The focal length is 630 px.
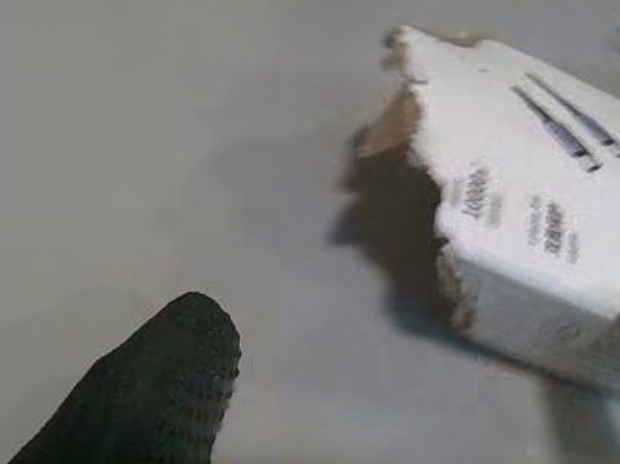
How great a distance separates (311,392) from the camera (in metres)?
0.109

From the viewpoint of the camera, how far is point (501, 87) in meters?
0.144

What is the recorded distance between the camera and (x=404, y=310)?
0.421 ft

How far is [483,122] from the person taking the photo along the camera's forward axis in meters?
0.127

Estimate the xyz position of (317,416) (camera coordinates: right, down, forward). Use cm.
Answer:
(0.1, 3.1, 10.5)

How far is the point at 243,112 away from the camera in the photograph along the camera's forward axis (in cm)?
18.5

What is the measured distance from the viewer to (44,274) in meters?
0.124

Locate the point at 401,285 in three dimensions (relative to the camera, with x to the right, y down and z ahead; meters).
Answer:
(0.020, 0.011, 0.134)

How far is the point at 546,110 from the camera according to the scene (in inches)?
5.62

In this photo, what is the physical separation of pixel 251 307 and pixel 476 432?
4.9cm

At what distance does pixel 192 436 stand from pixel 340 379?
36 mm

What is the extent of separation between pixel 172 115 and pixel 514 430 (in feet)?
0.403

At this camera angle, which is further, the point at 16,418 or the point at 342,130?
the point at 342,130

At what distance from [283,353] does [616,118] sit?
0.344 ft

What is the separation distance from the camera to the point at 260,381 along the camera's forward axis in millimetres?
110

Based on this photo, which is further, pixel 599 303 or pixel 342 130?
pixel 342 130

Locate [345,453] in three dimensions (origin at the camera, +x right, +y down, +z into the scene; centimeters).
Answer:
(0.6, 3.6, 10.0)

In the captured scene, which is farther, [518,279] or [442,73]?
[442,73]

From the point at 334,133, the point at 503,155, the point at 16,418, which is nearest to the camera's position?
the point at 16,418

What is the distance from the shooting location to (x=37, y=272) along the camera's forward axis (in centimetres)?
12.5

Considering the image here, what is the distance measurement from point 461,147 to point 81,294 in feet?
0.251

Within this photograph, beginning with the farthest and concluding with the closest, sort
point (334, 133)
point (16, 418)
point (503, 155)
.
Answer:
1. point (334, 133)
2. point (503, 155)
3. point (16, 418)

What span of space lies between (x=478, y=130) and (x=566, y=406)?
5.7 cm
